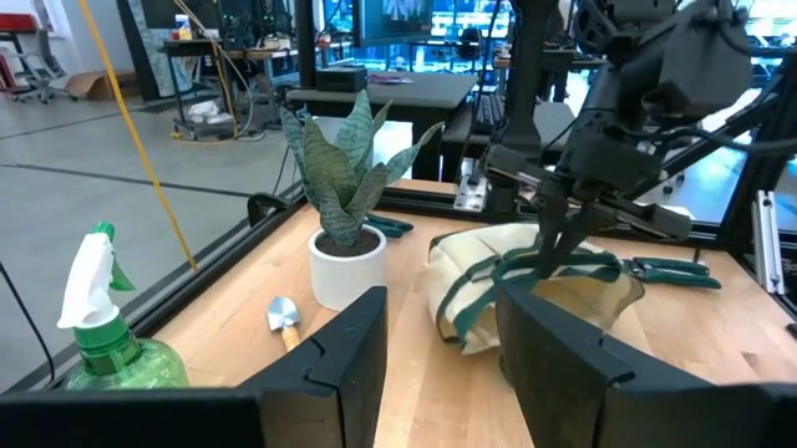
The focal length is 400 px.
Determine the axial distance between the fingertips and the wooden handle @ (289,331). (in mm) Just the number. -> 272
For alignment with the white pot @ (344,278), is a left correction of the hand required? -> yes
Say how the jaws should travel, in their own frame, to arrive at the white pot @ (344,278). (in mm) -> 77 to the left / 157 down / 319 forward
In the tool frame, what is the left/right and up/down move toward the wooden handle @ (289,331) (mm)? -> 132 to the left / 197 down
